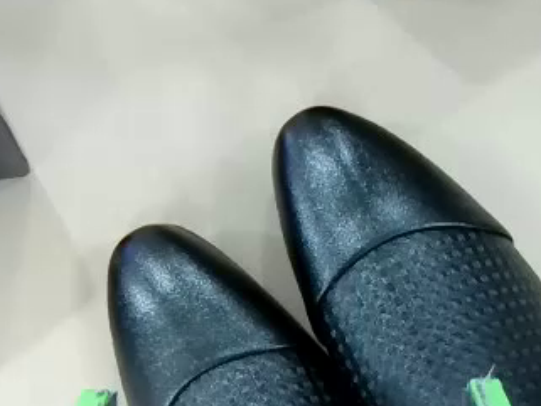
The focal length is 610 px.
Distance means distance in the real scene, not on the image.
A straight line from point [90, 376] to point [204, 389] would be eight centimetres long.
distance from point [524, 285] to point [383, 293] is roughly five centimetres
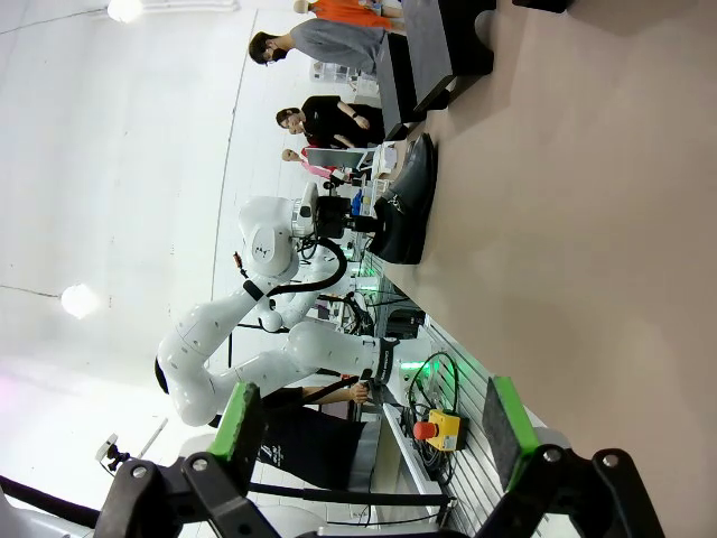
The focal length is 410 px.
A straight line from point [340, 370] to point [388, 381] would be fourteen centimetres long.
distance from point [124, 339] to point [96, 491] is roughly two hundred forty-nine centimetres
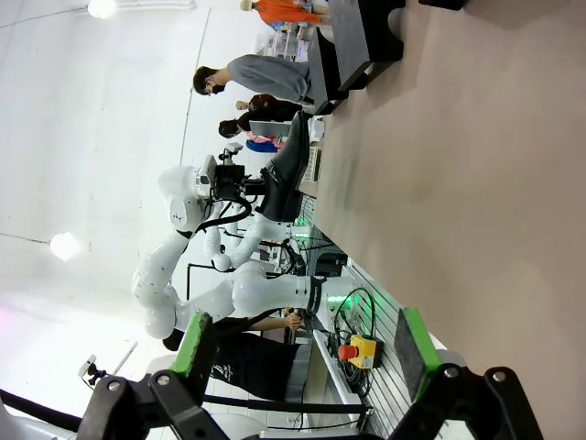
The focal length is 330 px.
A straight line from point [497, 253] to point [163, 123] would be four hundred ninety-four centimetres long.
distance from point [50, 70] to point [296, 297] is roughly five hundred thirty centimetres
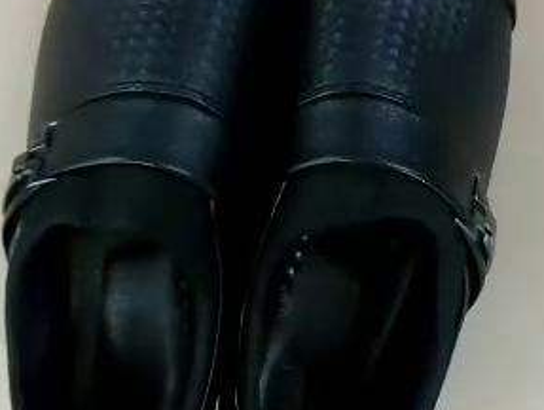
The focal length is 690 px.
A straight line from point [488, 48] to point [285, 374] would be thirteen centimetres long.
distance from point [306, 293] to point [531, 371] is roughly fifteen centimetres
